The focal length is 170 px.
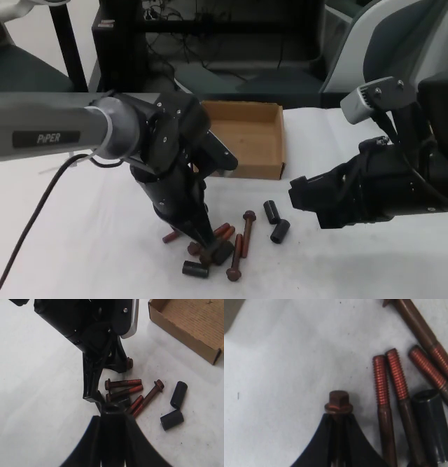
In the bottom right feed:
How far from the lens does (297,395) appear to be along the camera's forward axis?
13.5cm

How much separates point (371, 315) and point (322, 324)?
0.123 ft

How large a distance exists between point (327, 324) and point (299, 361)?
0.036 m

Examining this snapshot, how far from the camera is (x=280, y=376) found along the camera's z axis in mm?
135

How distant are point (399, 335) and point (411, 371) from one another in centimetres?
2.9

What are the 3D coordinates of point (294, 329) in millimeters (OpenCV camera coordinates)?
(-32, -35, 132)

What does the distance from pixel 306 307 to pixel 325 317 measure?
0.052 feet

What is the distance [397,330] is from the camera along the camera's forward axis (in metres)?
0.131

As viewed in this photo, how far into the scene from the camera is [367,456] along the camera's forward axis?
0.253 ft

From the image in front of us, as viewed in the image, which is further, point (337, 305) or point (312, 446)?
point (337, 305)

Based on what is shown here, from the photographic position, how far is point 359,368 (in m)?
0.133

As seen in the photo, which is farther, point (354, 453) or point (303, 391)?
point (303, 391)

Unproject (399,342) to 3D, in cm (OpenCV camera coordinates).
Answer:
(4.8, -2.5, 13.1)

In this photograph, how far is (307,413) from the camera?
13.5 cm

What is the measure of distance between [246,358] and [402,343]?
120mm

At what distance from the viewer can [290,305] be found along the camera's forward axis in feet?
0.430

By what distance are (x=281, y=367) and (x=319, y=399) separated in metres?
0.038

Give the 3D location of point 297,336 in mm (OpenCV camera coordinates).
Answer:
(-29, -30, 133)

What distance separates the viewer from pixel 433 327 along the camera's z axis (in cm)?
13.2

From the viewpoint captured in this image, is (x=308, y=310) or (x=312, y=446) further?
(x=308, y=310)

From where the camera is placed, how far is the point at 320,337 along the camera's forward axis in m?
0.133
